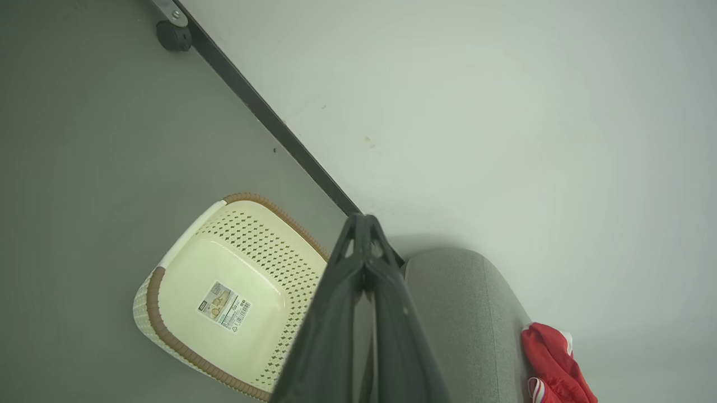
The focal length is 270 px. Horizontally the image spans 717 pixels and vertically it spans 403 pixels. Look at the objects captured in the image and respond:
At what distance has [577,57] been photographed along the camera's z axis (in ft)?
1.455

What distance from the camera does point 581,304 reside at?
2.727 feet

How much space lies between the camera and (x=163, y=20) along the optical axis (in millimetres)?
494

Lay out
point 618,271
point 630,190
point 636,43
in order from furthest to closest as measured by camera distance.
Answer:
point 618,271 → point 630,190 → point 636,43

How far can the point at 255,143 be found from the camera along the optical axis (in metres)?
0.633

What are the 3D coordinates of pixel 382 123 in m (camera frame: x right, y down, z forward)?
(0.050, -0.204, 0.609)

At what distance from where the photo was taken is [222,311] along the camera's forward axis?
45.8 centimetres

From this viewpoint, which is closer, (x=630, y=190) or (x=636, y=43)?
(x=636, y=43)

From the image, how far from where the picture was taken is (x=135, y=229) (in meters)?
0.396

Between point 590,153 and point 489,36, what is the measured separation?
320 mm

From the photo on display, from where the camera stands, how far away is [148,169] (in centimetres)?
43.3

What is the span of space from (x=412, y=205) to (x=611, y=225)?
48.1 centimetres

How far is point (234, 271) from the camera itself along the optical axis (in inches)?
19.48

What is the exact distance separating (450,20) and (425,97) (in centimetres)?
13.6

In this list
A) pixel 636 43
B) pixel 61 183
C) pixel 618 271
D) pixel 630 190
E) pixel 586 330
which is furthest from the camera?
pixel 586 330

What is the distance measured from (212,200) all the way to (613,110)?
2.525 ft

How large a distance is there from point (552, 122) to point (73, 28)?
2.836ft

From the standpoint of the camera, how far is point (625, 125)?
0.489 metres

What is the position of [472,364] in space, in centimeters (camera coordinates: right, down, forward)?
(22.2, 29.9, 52.6)

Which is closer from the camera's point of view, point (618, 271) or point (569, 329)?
point (618, 271)

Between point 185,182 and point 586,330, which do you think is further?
point 586,330

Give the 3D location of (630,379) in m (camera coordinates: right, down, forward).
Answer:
(1.145, 0.702, 1.063)

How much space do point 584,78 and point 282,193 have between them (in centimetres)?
64.7
